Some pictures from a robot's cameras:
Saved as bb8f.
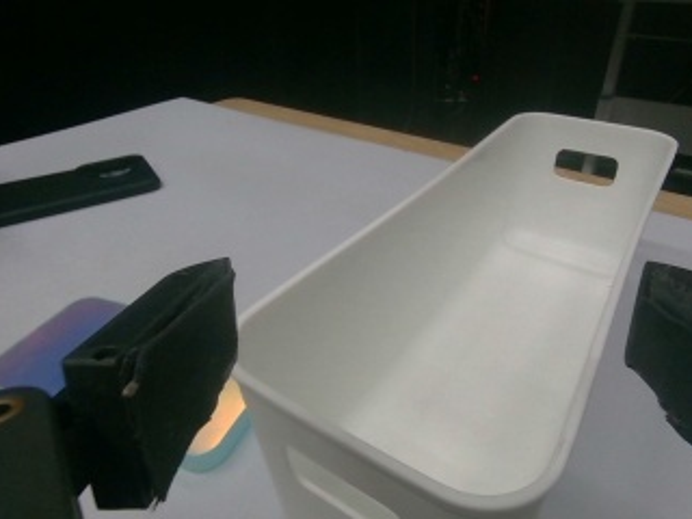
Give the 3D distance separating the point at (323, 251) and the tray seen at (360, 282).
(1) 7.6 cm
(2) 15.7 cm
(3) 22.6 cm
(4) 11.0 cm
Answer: 2
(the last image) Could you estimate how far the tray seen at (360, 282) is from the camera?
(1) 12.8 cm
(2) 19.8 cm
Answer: 2
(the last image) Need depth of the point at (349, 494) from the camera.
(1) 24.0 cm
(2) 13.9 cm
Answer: 2
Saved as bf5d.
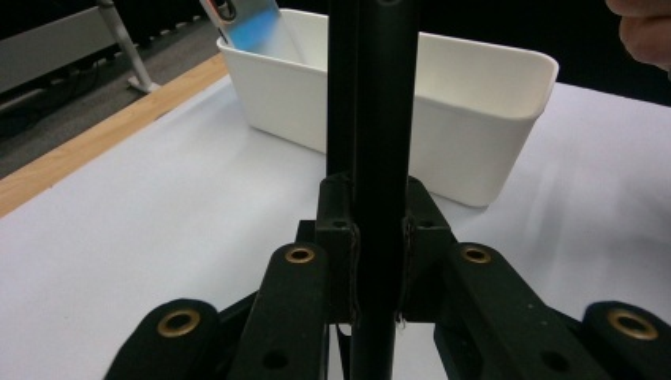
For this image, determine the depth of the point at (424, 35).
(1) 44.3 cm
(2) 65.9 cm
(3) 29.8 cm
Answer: 3
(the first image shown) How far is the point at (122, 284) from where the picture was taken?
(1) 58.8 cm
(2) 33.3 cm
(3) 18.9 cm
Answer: 2
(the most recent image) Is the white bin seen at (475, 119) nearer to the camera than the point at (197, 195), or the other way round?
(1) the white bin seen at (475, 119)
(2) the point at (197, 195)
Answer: 1
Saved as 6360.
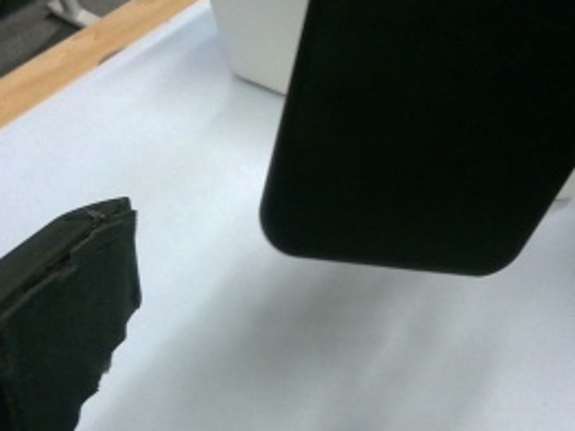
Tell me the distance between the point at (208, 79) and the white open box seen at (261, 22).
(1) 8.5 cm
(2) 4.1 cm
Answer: 1
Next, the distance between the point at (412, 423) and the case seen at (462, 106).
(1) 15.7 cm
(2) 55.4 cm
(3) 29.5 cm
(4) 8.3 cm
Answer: 1
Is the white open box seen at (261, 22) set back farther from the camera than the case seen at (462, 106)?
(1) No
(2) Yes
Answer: 2
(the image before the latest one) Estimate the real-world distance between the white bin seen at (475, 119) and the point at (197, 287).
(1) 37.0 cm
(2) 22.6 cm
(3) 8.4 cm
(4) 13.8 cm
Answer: 2
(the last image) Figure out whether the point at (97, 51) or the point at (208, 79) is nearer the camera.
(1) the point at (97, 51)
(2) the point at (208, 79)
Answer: 2
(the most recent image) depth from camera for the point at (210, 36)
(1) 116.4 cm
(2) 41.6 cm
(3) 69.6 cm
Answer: 2
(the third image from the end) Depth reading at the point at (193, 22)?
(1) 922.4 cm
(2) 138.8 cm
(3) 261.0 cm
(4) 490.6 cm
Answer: 2
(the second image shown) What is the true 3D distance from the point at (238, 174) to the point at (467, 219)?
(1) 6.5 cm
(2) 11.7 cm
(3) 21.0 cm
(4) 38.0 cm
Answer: 3
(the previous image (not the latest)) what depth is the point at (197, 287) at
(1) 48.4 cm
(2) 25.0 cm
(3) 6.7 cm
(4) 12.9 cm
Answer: 2
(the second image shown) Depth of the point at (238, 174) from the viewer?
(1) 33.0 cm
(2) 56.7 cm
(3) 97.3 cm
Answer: 1
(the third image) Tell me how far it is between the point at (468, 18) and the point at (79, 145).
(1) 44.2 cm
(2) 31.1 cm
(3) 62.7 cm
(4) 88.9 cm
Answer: 2
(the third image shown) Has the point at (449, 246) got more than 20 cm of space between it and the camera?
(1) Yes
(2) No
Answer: 2
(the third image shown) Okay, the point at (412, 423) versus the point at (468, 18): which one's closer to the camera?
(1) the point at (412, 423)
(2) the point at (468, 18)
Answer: 2
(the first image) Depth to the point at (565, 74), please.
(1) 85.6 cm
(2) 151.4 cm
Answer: 2
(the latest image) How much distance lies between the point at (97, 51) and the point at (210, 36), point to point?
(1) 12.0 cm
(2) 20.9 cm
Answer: 1
